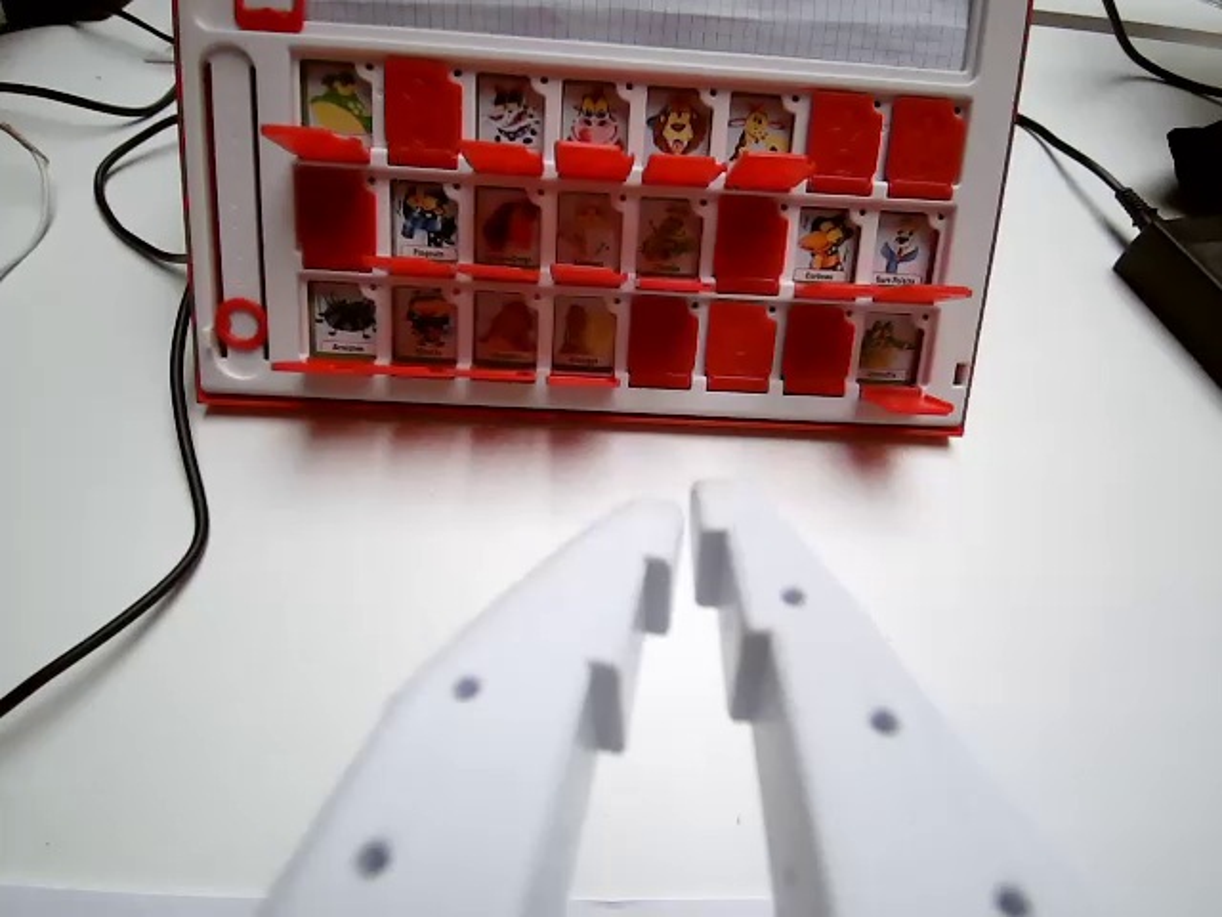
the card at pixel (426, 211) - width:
24 mm
